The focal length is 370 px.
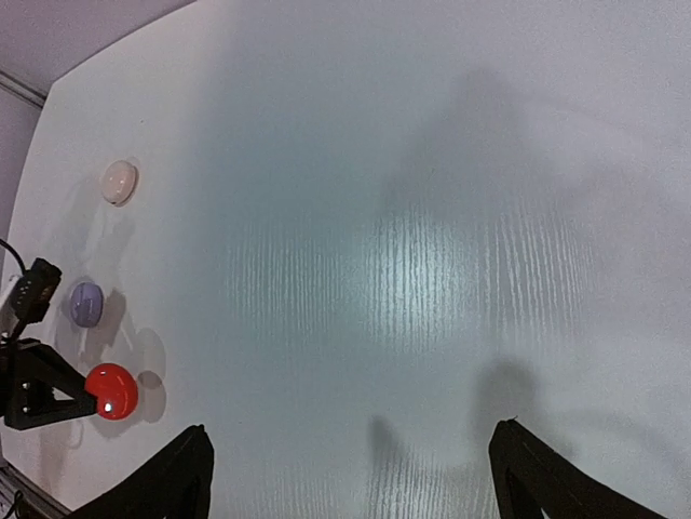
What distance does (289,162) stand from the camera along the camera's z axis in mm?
299

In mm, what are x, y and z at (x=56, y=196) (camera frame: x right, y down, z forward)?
(-415, -88, 407)

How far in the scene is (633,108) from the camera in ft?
0.741

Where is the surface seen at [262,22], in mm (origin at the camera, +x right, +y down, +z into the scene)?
(-96, -267, 351)

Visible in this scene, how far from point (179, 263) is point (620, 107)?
1.338 ft

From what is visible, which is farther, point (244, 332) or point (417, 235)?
point (244, 332)

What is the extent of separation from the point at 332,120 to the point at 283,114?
49 millimetres

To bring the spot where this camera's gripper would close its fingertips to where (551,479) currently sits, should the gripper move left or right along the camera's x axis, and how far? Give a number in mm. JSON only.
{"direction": "right", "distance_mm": 42}

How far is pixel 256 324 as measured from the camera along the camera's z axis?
27.8cm

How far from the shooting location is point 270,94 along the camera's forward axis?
32.2 cm

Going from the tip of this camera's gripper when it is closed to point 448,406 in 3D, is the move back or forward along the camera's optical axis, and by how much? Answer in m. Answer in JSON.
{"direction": "forward", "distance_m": 0.135}

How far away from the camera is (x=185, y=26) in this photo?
39.6cm

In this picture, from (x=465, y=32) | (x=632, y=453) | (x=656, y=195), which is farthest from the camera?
(x=465, y=32)

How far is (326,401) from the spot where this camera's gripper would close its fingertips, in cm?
16.6

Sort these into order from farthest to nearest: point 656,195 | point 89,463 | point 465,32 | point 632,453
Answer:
point 89,463 → point 465,32 → point 656,195 → point 632,453

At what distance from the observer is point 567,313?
0.218 m

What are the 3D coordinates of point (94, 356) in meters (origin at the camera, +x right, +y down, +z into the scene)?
(-0.274, 0.106, 0.326)

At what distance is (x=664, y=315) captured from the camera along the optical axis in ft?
0.637

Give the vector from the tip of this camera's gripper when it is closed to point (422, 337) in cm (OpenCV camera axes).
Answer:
(5.0, 0.1, 14.9)

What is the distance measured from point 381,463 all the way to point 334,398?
0.192ft

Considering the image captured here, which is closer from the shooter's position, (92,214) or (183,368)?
(183,368)

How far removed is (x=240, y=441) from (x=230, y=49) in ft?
1.297

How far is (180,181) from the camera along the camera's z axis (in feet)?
1.086

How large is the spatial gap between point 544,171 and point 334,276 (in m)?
0.175

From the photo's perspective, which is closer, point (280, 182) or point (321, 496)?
point (321, 496)

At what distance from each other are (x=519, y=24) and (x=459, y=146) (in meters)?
0.151

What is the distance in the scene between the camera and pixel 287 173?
11.70 inches
